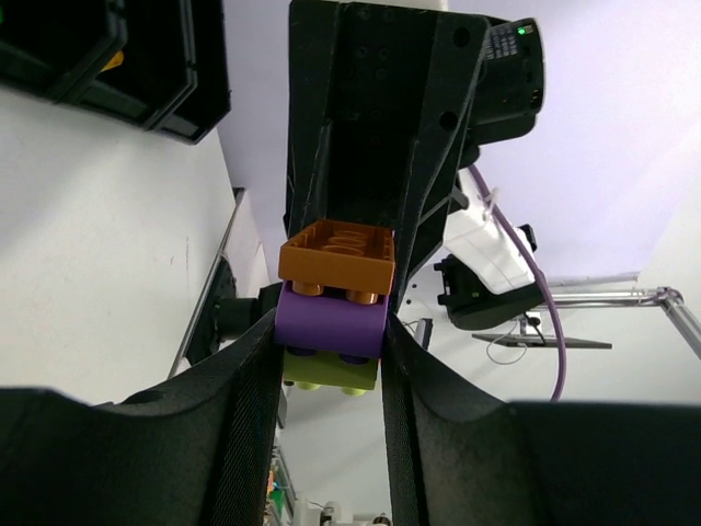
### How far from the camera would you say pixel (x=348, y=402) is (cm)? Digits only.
149.1

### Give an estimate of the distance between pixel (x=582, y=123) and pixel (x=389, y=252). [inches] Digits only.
29.7

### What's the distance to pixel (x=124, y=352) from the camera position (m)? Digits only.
0.410

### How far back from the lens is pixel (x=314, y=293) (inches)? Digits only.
4.8

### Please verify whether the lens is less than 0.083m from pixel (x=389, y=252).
nope

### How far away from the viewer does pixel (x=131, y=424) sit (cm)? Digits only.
4.5

